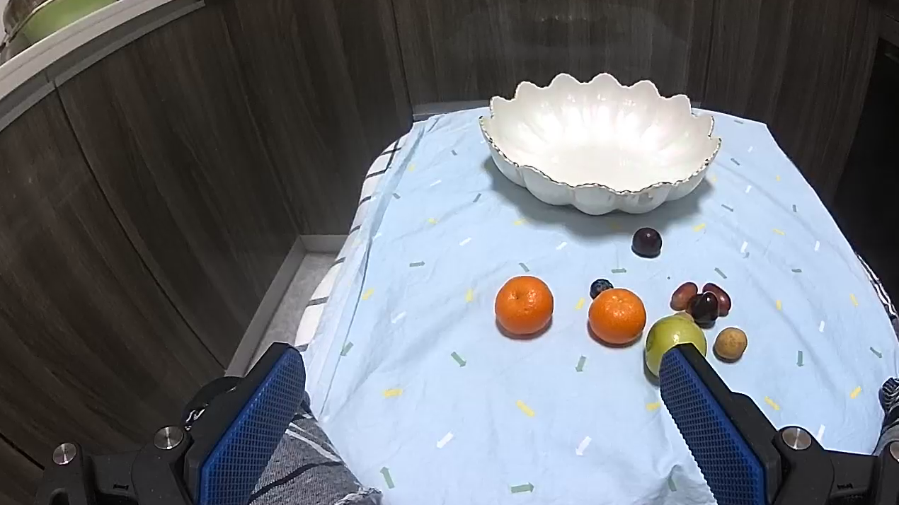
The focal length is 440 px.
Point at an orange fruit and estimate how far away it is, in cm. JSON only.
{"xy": [524, 303], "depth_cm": 33.0}
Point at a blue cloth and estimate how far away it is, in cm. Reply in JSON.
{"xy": [544, 449], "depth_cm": 26.3}
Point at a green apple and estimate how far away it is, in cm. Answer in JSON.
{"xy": [670, 331], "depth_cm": 28.3}
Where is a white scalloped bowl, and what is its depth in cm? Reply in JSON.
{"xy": [599, 146], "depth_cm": 55.7}
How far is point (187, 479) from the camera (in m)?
0.054
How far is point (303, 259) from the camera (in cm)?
112.0
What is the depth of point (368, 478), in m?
0.252
